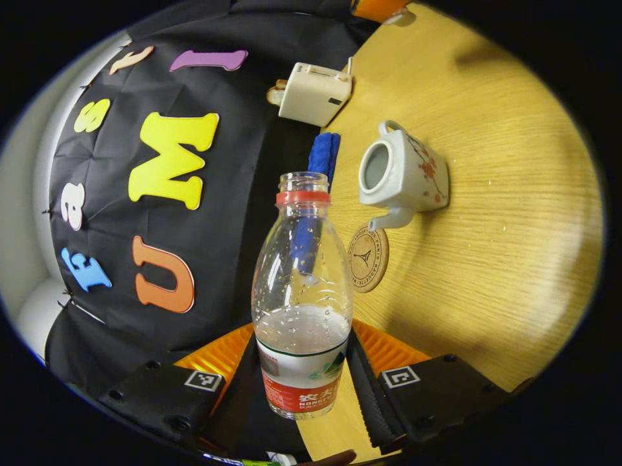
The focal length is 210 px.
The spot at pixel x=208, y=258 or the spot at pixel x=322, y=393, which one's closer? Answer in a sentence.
The spot at pixel x=322, y=393 and the spot at pixel x=208, y=258 differ in depth, and the closer of them is the spot at pixel x=322, y=393.
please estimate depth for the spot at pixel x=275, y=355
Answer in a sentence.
The z-distance from the camera to the spot at pixel x=275, y=355 is 3.5 inches.
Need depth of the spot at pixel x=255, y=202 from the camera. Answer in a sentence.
The spot at pixel x=255, y=202 lies at roughly 21.9 inches from the camera.
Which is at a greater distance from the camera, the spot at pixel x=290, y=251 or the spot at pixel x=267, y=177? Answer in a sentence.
Seen from the camera, of the spot at pixel x=290, y=251 and the spot at pixel x=267, y=177 the further one is the spot at pixel x=267, y=177.
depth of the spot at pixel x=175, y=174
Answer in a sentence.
In camera coordinates, the spot at pixel x=175, y=174 has a depth of 19.8 inches.
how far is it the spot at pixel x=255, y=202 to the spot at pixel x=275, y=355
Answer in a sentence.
The actual distance between the spot at pixel x=255, y=202 and the spot at pixel x=275, y=355 is close to 20.3 inches.
